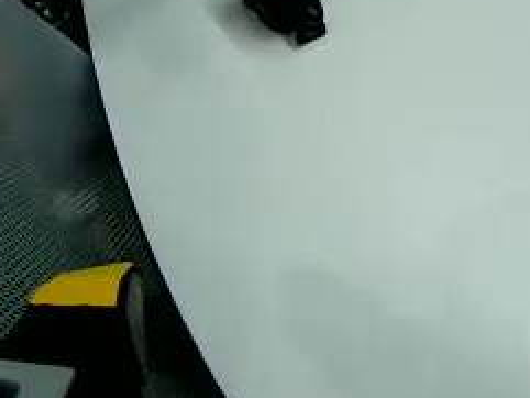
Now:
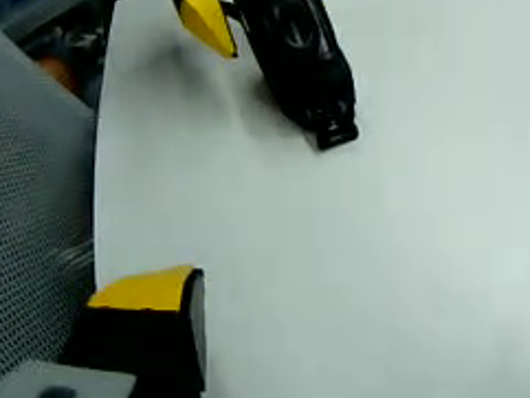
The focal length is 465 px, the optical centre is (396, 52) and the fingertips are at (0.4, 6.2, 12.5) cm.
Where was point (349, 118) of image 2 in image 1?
[317, 19]
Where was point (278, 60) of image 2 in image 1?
out of view
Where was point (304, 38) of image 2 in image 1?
out of view
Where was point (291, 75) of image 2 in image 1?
out of view
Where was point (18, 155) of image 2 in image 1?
[28, 97]
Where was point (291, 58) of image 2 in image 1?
out of view
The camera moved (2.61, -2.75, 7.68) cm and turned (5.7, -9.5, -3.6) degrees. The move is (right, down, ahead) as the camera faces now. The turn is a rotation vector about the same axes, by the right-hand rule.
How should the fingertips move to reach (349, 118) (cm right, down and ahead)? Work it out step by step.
Same point in image 1: (317, 19)
Lens distortion: small
Without the rotation = (317, 19) rotated by (-5.7, 9.5, 3.6) degrees = (396, 63)
Disparity in y = 63 − 118 = -55 px
Pixels from centre = 63 − 52 = 11 px
Depth = (focal length × move down − pixels from centre × move ahead) / disparity = (465 × (-2.75) − 11 × 7.68) / (-55) = (-1278.75 − 84.48) / (-55) = -1363.23 / (-55) = 24.8 cm
Right of the camera = (x − centre x) × depth / focal length = (349 − 396) × 24.8 / 465 = -2.5 cm
Down from the camera = (y − centre y) × depth / focal length = (118 − 52) × 24.8 / 465 = 3.5 cm
From the fingertips = (right, down, depth) − fingertips = (-2.5, 3.5, 24.8) − (0.4, 6.2, 12.5) = (-2.9, -2.7, 12.3) cm
Between the fingers? no
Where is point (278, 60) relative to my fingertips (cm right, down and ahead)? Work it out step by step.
Same point in image 1: out of view, so can't triangulate
Depth ≈ 25.2 cm
Right of the camera = (x − centre x) × depth / focal length = (278 − 396) × 25.2 / 465 = -6.4 cm
Down from the camera = (y − centre y) × depth / focal length = (60 − 52) × 25.2 / 465 = 0.4 cm
From the fingertips = (right, down, depth) − fingertips = (-6.4, 0.4, 25.2) − (0.4, 6.2, 12.5) = (-6.8, -5.8, 12.7) cm
Between the fingers? no
